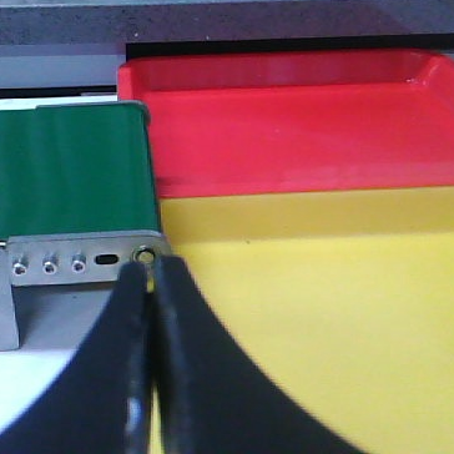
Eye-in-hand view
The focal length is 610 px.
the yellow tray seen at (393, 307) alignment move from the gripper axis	0.135 meters right and 0.141 meters down.
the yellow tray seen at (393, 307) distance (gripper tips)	0.279 meters.
